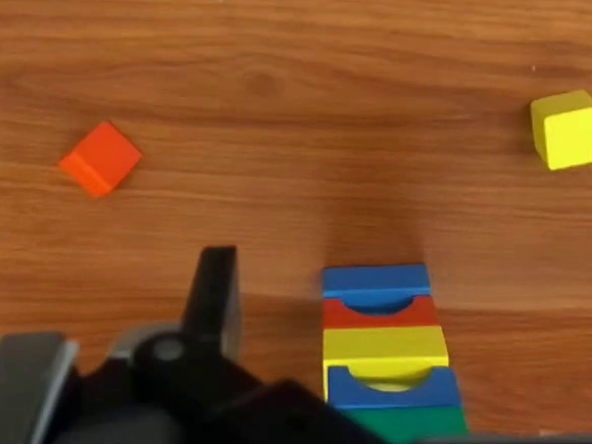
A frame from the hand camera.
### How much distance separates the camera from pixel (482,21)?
Approx. 37.7 cm

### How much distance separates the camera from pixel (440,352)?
Approx. 36.4 cm

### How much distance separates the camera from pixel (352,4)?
Approx. 37.8 cm

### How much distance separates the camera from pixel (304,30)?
Approx. 38.5 cm

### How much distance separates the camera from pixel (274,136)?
Approx. 41.1 cm

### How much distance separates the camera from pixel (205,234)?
Approx. 44.0 cm

